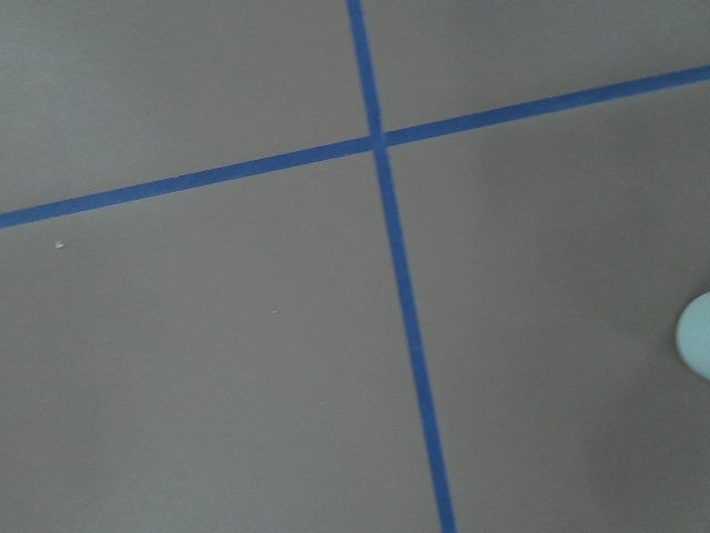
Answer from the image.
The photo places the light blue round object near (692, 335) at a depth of thirteen inches.
